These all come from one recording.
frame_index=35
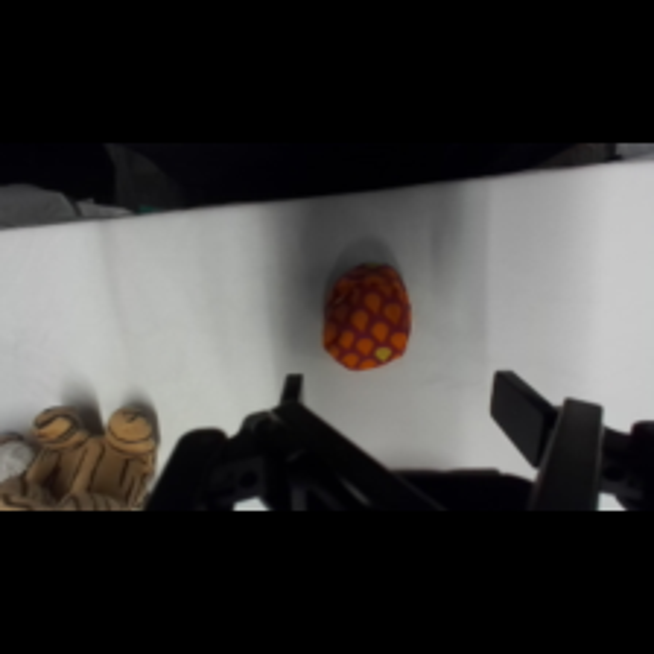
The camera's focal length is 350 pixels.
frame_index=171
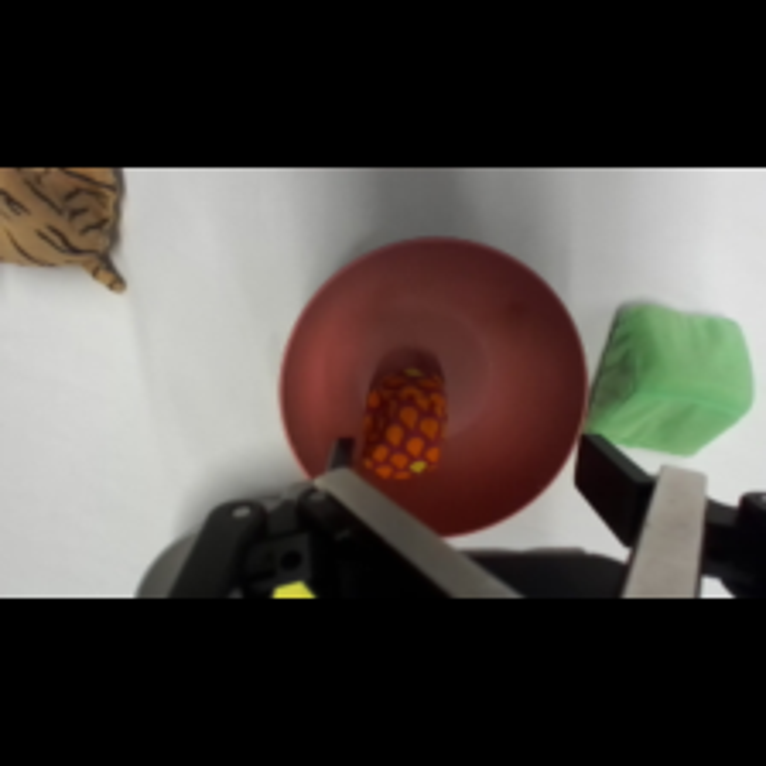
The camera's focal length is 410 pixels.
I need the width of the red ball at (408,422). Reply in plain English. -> To fit around the red ball at (408,422), the fingers should spread 1.9 inches.
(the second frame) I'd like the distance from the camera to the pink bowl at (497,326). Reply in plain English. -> The distance from the camera to the pink bowl at (497,326) is 10.5 inches.
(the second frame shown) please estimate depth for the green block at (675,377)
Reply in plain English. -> In camera coordinates, the green block at (675,377) has a depth of 9.5 inches.
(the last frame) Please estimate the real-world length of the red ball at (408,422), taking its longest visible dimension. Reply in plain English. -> End to end, the red ball at (408,422) spans about 2.9 inches.
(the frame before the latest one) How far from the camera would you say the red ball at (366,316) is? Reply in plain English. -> The z-distance from the camera to the red ball at (366,316) is 8.4 inches.
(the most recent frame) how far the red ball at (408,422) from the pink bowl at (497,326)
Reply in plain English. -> The Euclidean distance from the red ball at (408,422) to the pink bowl at (497,326) measures 3.4 inches.
